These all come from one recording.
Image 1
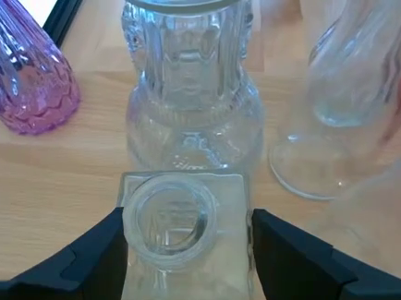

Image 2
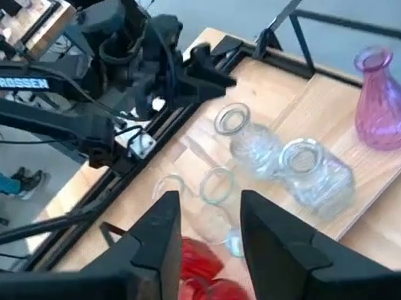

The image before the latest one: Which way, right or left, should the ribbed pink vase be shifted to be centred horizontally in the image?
right
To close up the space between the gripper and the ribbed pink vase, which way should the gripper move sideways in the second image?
right
